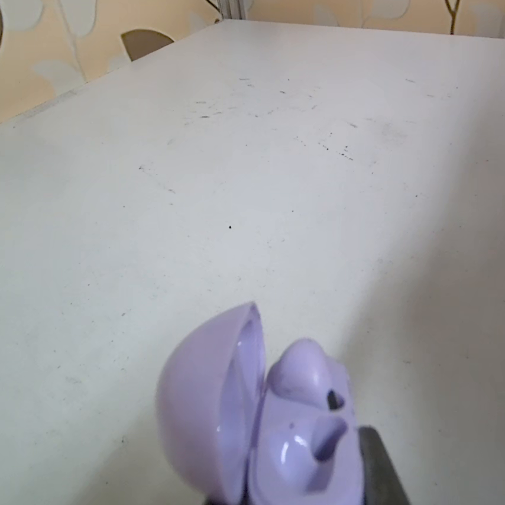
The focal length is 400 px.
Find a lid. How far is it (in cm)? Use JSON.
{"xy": [211, 382], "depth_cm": 7.3}
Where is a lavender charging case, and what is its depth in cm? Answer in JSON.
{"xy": [258, 439], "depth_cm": 7.7}
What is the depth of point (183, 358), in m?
0.079
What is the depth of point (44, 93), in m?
0.502
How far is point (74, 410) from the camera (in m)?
0.184
